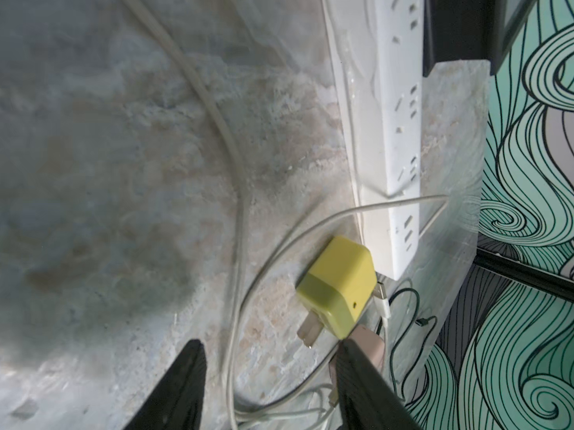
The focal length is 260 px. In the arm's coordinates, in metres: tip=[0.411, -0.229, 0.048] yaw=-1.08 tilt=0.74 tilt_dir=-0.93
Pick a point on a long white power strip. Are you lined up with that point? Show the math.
Long white power strip: at (396, 123)
Spot straight below the gripper: (211, 291)
Gap right in the picture ≈ 0.098 m
Gap up in the picture ≈ 0.067 m
Picture right, in the arm's axes = (cos(yaw), sin(yaw)) = (cos(-1.08), sin(-1.08)) = (0.471, -0.882)
Picture up, in the arm's axes = (-sin(yaw), cos(yaw)) = (0.882, 0.471)
Move = gap right * picture right + gap up * picture up = 0.098 * (0.471, -0.882) + 0.067 * (0.882, 0.471) = (0.105, -0.055) m
Goal = tip + move = (0.411, -0.229) + (0.105, -0.055) = (0.516, -0.284) m
Length of the move = sqrt(0.105^2 + (-0.055)^2) = 0.119 m
Lined up (within 0.02 m)? 0.119 >= 0.02, so no
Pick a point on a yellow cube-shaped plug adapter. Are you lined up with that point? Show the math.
Yellow cube-shaped plug adapter: at (340, 285)
Spot straight below the gripper: (211, 291)
Gap right in the picture ≈ 0.065 m
Gap up in the picture ≈ -0.016 m (measured in the arm's xy plane; from this camera angle, the point appears above the landing spot)
Picture right, in the arm's axes = (cos(yaw), sin(yaw)) = (cos(-1.08), sin(-1.08)) = (0.471, -0.882)
Picture up, in the arm's axes = (-sin(yaw), cos(yaw)) = (0.882, 0.471)
Move = gap right * picture right + gap up * picture up = 0.065 * (0.471, -0.882) + (-0.016) * (0.882, 0.471) = (0.017, -0.065) m
Goal = tip + move = (0.411, -0.229) + (0.017, -0.065) = (0.428, -0.294) m
Length of the move = sqrt(0.017^2 + (-0.065)^2) = 0.067 m
Lined up (within 0.02 m)? 0.067 >= 0.02, so no
